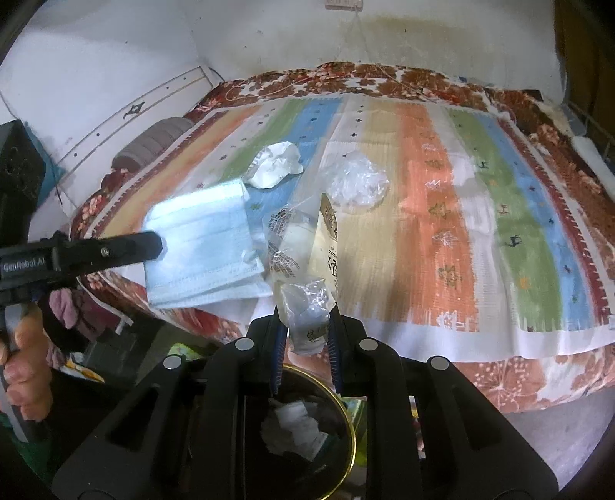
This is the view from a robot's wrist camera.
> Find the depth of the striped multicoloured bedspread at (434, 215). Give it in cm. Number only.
35.0
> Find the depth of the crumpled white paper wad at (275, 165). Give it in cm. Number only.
43.0
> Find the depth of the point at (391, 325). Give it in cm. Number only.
24.8
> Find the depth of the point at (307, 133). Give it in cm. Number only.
60.2
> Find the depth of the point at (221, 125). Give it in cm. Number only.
81.5
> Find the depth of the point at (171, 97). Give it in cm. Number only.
98.6
